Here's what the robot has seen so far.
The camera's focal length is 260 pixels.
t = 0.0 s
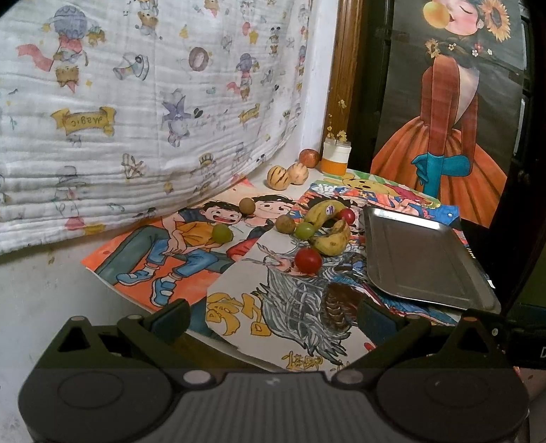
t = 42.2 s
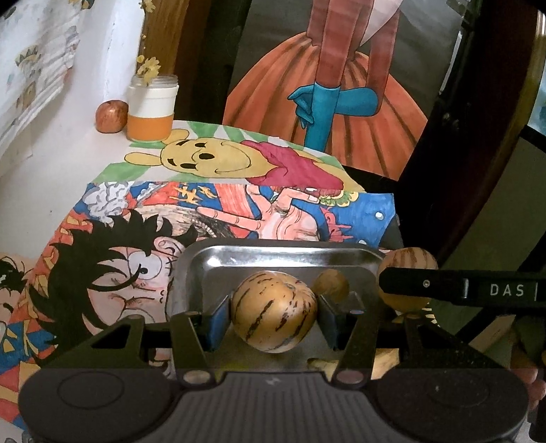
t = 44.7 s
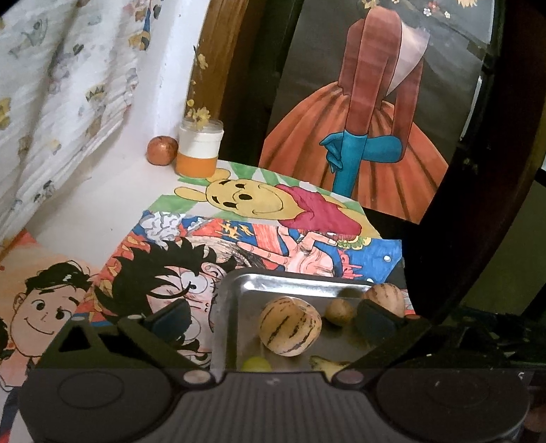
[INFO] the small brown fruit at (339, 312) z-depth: 24.0 cm
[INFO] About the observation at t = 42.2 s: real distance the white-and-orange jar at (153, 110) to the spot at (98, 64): 17.9 cm
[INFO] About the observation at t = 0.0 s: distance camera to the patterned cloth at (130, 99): 22.4 cm
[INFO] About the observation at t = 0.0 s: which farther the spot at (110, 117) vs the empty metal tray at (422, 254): the empty metal tray at (422, 254)
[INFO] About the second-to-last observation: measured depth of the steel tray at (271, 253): 22.4 cm
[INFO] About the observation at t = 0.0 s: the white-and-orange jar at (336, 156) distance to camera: 72.6 cm
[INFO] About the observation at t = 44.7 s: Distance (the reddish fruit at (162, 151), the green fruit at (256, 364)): 43.2 cm
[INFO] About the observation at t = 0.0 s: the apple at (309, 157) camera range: 78.5 cm
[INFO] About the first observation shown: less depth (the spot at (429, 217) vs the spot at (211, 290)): the spot at (211, 290)
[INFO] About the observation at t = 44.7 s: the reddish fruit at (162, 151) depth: 46.6 cm
